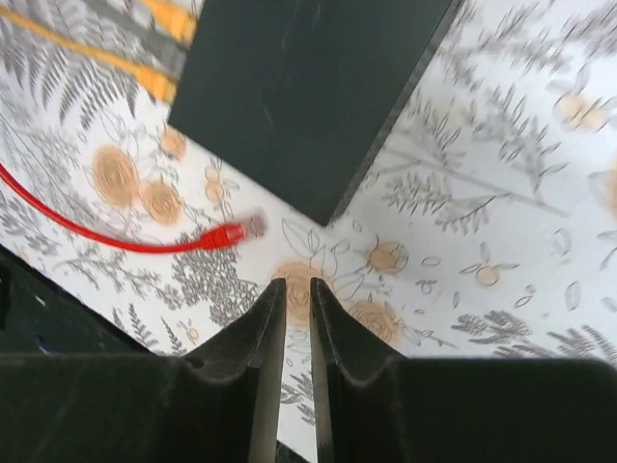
Work out how far the switch near (311, 75) is from the camera's viewpoint. Use millimetres.
170 mm
Work out how far the loose red plug near (228, 234) is from the camera's viewpoint. Use millimetres.
234 mm
Work out how far pixel (566, 230) is from the camera's viewpoint. Use millimetres.
170 mm
Work out how far pixel (141, 128) is from the camera's viewpoint. Use millimetres.
245 mm
Work out how far pixel (371, 173) is from the camera's viewpoint. Use millimetres.
196 mm
Work out how far pixel (472, 245) is from the camera's viewpoint. Use millimetres.
187 mm
Depth estimate for pixel (217, 53), please. Use millimetres.
184 mm
How far is the switch near (311, 75) located from the loose red plug near (228, 234) (millimetres)?
104 mm
